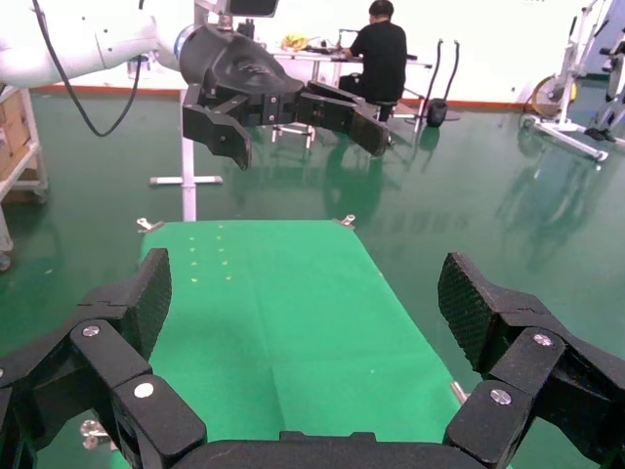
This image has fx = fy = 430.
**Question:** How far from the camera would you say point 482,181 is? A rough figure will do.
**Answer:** Approx. 3.5 m.

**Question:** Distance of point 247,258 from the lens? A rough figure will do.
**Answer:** Approx. 1.1 m.

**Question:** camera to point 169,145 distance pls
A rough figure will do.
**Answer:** Approx. 3.5 m.

